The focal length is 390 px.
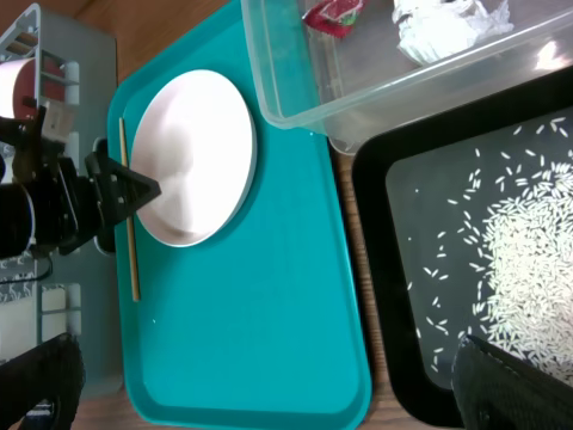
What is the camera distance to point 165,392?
41.6 cm

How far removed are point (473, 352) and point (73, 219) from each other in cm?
31.4

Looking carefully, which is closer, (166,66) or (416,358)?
(416,358)

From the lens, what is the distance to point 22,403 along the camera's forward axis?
0.229ft

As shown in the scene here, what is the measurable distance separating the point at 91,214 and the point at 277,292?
6.88 inches

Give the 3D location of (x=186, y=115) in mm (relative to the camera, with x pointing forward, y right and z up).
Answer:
(428, -112, 112)

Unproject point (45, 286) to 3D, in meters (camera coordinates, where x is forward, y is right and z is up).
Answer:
(0.419, -0.270, -0.080)

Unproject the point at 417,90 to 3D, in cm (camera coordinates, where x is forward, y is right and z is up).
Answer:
(20.7, 6.9, 6.6)

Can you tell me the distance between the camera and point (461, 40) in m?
0.24

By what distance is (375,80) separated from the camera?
1.036ft

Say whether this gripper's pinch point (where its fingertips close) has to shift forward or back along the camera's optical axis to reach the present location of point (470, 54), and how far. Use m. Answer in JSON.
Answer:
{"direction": "forward", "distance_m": 0.088}

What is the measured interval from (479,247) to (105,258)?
41.2 centimetres

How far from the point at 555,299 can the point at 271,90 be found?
0.694 ft

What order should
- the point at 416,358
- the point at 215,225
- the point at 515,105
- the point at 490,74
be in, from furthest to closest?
the point at 215,225, the point at 416,358, the point at 515,105, the point at 490,74

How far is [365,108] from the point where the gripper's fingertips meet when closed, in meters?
0.16

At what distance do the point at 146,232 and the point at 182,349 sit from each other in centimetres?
14.5

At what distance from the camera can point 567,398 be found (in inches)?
2.57

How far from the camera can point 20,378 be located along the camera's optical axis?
0.07 meters

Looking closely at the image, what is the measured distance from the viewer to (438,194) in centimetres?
27.9

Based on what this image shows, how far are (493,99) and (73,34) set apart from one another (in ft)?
1.66

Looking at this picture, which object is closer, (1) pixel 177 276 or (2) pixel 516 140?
(2) pixel 516 140

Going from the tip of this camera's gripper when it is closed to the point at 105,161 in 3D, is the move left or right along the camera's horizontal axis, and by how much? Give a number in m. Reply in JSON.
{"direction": "left", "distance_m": 0.154}

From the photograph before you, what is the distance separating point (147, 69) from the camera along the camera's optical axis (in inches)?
18.31

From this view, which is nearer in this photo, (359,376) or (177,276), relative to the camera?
(359,376)

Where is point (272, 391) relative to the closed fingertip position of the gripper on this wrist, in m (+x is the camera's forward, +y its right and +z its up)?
(0.245, -0.007, -0.120)

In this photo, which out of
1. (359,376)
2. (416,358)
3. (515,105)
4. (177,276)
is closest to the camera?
(515,105)

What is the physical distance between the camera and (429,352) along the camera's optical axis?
272 mm
